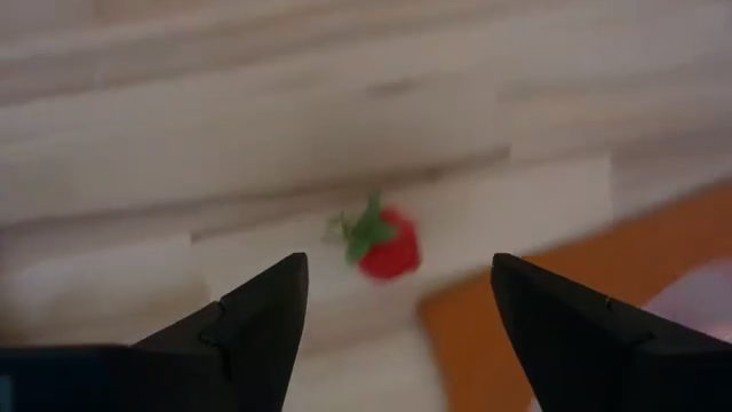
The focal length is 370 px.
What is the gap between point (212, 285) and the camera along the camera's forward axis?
6.97 inches

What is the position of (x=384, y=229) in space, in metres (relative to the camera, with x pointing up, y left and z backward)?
(-0.008, -0.007, -0.154)

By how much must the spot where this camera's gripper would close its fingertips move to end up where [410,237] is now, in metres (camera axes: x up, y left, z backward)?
(0.007, -0.007, -0.048)

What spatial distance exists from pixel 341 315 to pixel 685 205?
7.29 inches

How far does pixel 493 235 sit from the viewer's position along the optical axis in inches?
7.32

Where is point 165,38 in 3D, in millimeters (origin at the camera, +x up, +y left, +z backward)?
(74, 88, -158)

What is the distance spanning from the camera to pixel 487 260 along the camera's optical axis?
188mm

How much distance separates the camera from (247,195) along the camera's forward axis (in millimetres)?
172

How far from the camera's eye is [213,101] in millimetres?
164

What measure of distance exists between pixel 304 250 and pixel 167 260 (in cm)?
6.4

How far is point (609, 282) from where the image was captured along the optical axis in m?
0.192

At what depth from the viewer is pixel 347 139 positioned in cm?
17.2

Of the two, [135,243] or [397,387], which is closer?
[135,243]

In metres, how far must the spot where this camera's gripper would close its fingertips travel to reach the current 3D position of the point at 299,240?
0.081

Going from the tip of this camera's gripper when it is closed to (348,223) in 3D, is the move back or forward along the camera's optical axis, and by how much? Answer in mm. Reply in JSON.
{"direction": "forward", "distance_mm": 69}

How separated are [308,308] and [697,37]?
23.2 centimetres

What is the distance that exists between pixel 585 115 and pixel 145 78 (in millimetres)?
205

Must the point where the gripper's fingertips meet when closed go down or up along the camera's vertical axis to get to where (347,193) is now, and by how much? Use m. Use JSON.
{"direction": "up", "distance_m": 0.027}

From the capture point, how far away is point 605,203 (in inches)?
7.42

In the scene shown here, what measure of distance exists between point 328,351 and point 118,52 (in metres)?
0.168

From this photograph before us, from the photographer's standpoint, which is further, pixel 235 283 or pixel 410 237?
pixel 235 283

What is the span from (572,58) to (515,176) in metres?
0.062

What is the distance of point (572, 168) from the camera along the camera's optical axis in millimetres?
184

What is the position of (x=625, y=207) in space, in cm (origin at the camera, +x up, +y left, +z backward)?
(0.1, -13.3, -19.0)
